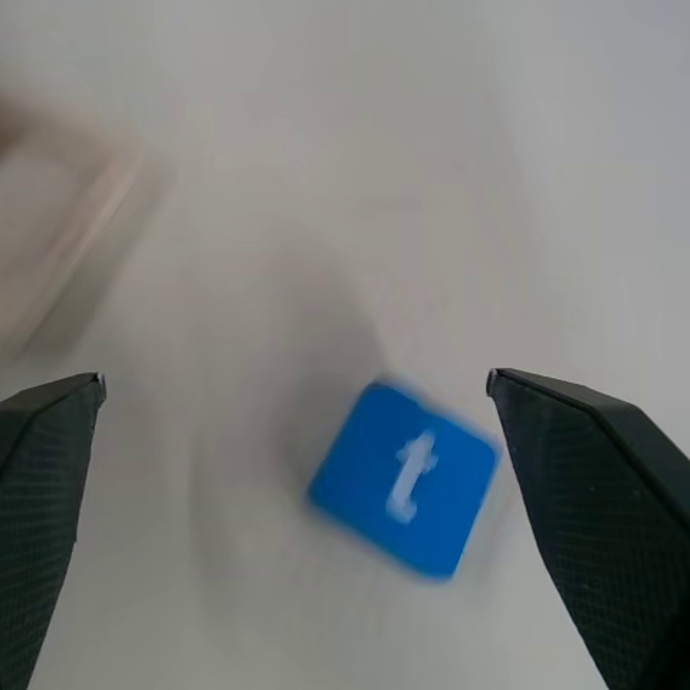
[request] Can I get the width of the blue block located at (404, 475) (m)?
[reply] Close to 0.032 metres.
